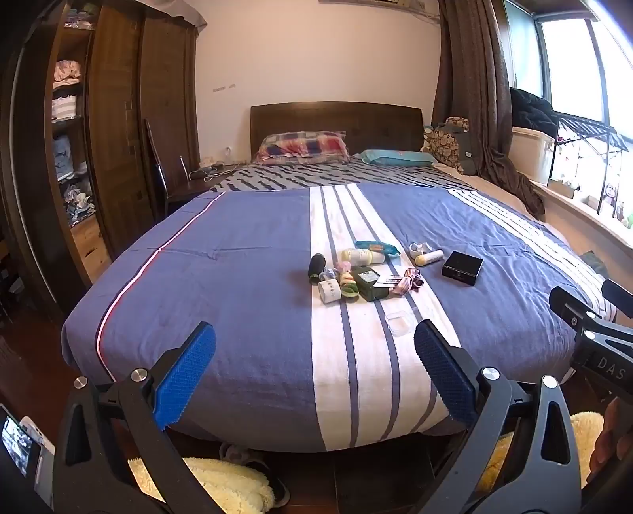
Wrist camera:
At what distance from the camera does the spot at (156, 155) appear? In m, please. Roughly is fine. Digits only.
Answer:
1.28
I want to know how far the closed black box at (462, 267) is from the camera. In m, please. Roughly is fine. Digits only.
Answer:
0.40
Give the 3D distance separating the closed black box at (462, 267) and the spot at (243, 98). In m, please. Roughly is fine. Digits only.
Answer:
2.17
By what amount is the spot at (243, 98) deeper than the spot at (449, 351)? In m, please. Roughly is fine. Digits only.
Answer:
1.69
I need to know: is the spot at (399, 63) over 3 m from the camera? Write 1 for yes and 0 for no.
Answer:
0
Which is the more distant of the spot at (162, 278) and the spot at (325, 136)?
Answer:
spot at (325, 136)
